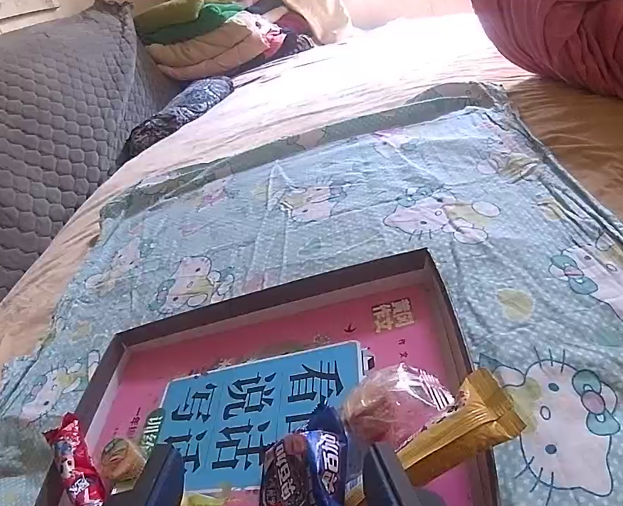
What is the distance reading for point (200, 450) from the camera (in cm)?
27.5

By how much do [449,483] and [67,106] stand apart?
1.309 m

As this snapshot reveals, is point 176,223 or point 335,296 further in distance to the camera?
point 176,223

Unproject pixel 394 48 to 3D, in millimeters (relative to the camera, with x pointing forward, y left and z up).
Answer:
(1183, -250, 615)

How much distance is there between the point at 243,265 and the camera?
1.555 feet

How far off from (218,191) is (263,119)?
0.331 m

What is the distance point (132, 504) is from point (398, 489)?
0.205ft

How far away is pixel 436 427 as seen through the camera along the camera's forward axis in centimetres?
18.7

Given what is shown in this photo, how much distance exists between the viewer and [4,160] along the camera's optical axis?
82.2 centimetres

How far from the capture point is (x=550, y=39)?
56.2 centimetres

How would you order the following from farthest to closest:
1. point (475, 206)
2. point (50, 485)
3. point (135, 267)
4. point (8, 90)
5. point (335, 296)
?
point (8, 90) > point (135, 267) > point (475, 206) > point (335, 296) > point (50, 485)

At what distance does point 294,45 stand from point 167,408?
1.810 metres

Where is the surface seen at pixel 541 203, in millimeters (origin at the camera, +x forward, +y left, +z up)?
(398, -231, 60)

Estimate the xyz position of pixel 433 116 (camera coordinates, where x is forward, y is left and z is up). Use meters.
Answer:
(0.651, -0.191, 0.221)

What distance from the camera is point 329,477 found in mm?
185

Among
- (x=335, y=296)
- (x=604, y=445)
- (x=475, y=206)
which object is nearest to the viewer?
(x=604, y=445)

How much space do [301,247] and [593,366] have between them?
12.12 inches

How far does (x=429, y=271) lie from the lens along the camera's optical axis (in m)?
0.339

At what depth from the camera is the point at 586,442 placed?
7.69 inches

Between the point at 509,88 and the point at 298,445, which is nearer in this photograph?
the point at 298,445

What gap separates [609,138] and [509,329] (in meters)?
0.371

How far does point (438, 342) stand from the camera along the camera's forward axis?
290mm

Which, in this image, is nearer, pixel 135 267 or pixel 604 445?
pixel 604 445
